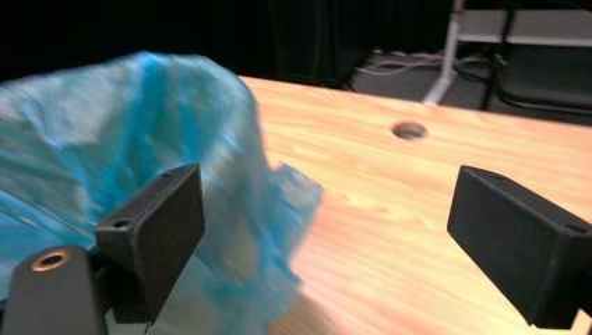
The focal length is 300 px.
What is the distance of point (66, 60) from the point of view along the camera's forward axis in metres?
1.01

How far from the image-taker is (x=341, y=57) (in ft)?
5.89

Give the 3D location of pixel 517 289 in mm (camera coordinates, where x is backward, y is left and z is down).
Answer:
(-72, -53, 29)

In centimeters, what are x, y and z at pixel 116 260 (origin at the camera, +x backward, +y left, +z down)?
(-6.1, 3.6, 1.9)

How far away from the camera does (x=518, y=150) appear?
1.270 feet

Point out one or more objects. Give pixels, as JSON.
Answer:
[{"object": "blue bag", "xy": [105, 161]}]

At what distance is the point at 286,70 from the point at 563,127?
152.0 cm

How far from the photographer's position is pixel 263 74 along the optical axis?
188.7 cm

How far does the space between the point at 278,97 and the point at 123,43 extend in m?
0.90

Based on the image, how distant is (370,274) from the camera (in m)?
0.29

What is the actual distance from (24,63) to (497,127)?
1246mm

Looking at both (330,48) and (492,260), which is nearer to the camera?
(492,260)

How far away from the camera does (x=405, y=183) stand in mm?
369

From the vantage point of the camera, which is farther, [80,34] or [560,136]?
[80,34]

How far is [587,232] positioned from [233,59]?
1.80 m

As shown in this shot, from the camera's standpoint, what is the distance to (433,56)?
2.03 meters

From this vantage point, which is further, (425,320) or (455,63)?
(455,63)

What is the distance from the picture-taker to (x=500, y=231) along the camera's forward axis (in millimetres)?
77
